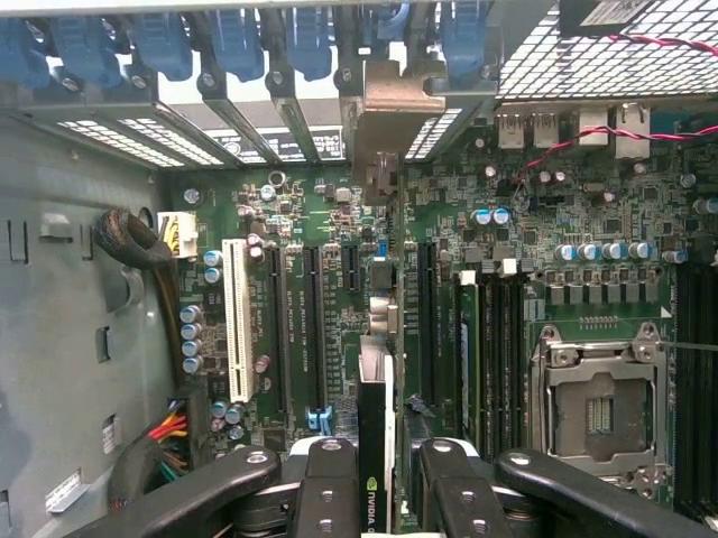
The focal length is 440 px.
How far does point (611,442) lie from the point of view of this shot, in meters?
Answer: 0.245 meters.
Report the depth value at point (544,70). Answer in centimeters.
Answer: 16.7 centimeters.
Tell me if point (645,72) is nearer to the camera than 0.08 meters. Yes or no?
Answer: No.
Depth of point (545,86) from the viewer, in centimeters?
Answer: 18.5 centimeters.
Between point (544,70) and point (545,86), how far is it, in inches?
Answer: 0.8 inches.
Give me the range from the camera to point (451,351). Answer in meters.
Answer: 0.242 meters.
